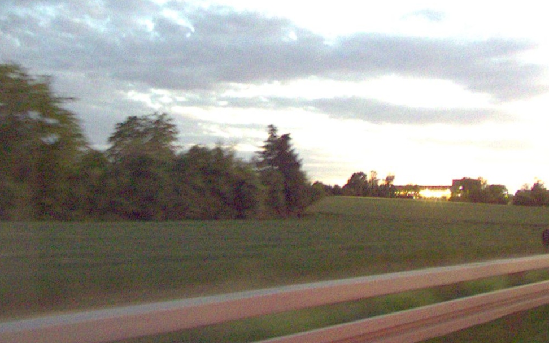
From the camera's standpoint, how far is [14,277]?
11.6m

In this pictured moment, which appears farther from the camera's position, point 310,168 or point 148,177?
point 310,168

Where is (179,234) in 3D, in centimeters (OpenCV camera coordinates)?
(-445, 284, 2594)

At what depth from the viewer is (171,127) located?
221 feet

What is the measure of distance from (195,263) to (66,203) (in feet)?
81.6

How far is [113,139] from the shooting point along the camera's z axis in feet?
210

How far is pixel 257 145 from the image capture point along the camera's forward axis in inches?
2418

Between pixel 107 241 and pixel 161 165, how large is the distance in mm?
24176

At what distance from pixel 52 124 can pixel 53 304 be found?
2884cm

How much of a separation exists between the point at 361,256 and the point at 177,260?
807cm

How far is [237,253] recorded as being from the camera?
1848 centimetres

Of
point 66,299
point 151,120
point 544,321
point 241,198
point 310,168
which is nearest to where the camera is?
point 544,321

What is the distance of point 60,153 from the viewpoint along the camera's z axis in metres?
37.0

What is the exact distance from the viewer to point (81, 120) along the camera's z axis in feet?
130

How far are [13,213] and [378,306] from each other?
3057cm

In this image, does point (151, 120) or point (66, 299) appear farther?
point (151, 120)

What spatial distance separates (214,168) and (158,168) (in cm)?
650

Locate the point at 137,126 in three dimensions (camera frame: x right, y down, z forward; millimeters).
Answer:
(-16337, -5226, 65903)

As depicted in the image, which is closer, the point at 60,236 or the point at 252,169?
the point at 60,236

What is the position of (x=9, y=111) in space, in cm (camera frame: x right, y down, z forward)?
(-1838, -416, 3698)

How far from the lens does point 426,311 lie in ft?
31.0

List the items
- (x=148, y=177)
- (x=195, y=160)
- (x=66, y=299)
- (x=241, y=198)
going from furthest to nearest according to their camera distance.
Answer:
(x=241, y=198) > (x=195, y=160) > (x=148, y=177) > (x=66, y=299)

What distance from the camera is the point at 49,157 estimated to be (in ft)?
119
